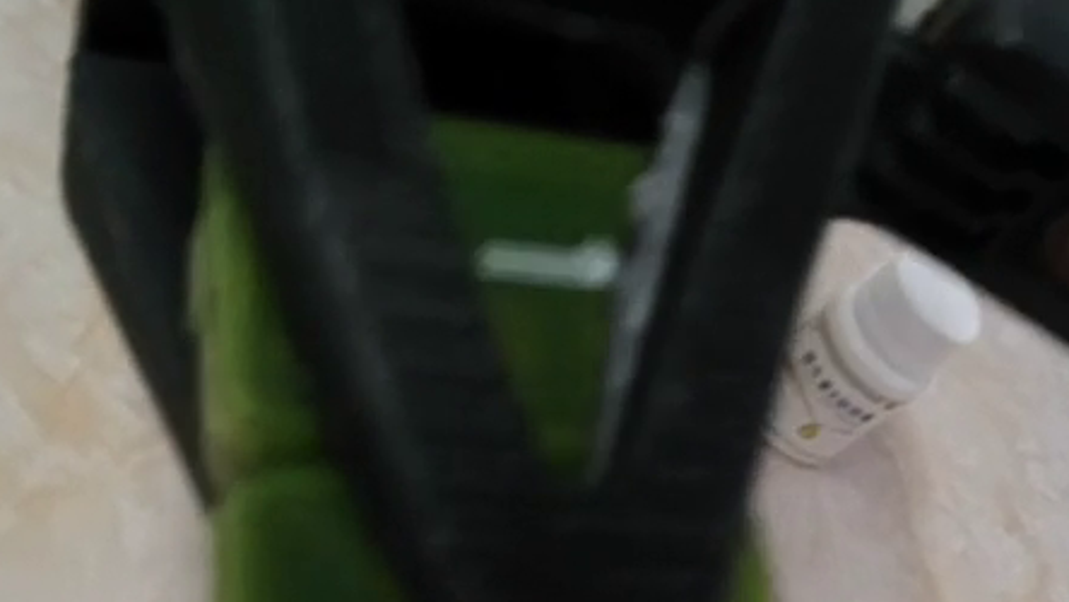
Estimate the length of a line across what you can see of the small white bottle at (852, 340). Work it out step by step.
Physical size ~ 3.1 cm
Edge pixels: (826, 307), (901, 403)
Size in the image = sqrt((901 - 826)**2 + (403 - 307)**2) = 122 px
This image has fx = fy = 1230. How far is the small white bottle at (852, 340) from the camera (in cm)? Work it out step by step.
Distance = focal length * physical size / size in the image = 1230 * 3.1 / 122 = 31.3 cm
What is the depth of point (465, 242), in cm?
7.5
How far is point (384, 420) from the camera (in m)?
0.071
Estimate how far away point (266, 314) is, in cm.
7.9
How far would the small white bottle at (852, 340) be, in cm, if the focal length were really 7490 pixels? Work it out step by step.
Distance = focal length * physical size / size in the image = 7490 * 3.1 / 122 = 190.3 cm
